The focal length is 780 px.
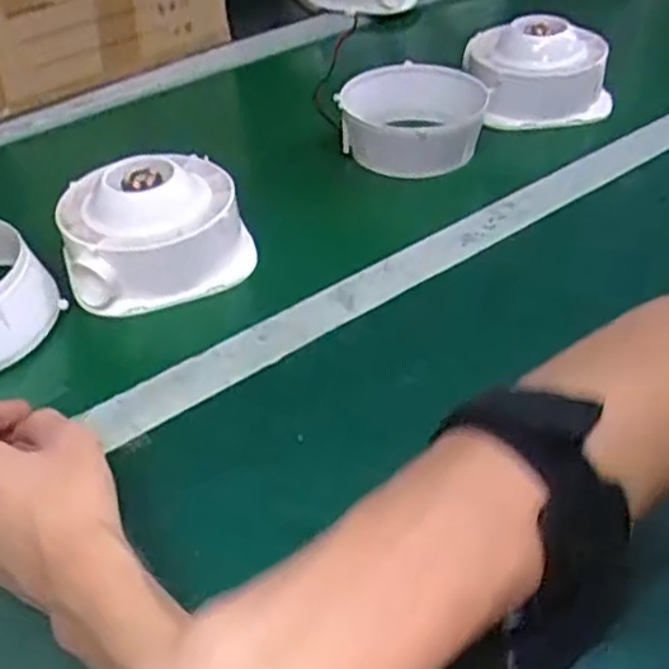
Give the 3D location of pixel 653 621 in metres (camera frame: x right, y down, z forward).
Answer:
(0.147, 0.132, 0.352)

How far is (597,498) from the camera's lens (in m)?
0.243

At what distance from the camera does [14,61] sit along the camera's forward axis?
2.508 ft

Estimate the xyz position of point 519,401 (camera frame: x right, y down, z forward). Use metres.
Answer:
(0.062, 0.023, 0.259)

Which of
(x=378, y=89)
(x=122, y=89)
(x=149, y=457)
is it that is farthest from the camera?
(x=122, y=89)

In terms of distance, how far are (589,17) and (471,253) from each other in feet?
2.928

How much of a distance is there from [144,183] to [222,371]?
6.36 inches

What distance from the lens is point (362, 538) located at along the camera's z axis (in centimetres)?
22.2

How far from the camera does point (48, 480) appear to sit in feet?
1.173

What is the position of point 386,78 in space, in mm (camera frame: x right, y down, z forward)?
(48, -234, 729)

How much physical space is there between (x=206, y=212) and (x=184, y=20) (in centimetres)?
38.0

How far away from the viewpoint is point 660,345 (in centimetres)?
29.7

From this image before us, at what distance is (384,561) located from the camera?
0.214 meters

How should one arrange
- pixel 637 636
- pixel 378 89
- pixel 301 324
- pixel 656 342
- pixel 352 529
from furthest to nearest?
1. pixel 378 89
2. pixel 301 324
3. pixel 637 636
4. pixel 656 342
5. pixel 352 529

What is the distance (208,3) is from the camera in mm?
852

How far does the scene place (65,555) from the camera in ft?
1.081

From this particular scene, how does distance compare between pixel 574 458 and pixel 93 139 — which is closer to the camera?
pixel 574 458

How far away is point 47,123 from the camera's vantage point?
0.796 meters

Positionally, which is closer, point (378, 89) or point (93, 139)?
point (378, 89)

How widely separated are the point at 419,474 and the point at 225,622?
7.9cm

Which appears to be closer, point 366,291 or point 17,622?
point 17,622

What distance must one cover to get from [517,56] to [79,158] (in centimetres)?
46.9

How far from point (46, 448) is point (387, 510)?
0.693 ft
